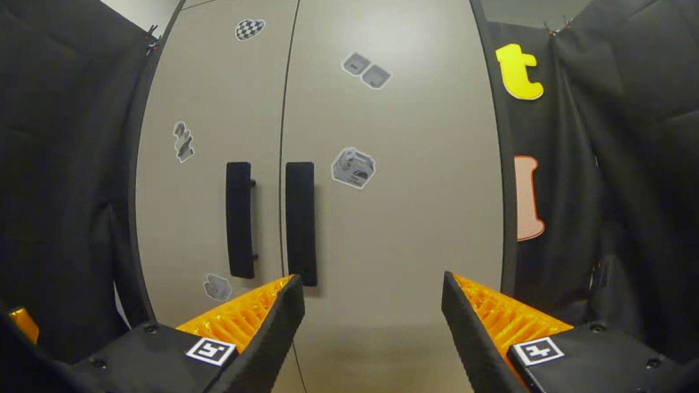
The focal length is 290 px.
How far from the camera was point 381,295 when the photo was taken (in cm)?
30.3

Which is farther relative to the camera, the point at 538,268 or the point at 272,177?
the point at 538,268

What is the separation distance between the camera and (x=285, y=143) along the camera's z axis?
1.055 feet

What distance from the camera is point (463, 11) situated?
29.2 centimetres

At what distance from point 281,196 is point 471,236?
21.8cm

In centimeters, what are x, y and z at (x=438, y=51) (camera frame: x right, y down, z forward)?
(10.9, -20.2, 29.6)

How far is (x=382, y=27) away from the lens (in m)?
0.309

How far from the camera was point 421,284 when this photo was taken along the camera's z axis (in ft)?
0.974

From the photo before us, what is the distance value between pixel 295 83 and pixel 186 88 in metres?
0.180

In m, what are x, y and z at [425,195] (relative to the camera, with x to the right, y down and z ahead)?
(0.081, -0.001, 0.298)

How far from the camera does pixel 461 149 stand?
291 mm

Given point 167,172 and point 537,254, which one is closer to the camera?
point 167,172

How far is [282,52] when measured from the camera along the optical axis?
0.327m

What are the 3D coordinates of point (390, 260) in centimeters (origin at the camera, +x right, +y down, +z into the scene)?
(4.4, 7.9, 30.2)

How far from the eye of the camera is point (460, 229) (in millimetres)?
291

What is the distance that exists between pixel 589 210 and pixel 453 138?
2.544 ft

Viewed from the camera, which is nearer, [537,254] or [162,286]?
[162,286]

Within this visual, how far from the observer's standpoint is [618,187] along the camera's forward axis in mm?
588

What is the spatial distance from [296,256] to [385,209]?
0.110m

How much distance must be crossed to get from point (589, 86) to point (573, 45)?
0.699 feet

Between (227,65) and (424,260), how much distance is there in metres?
0.385
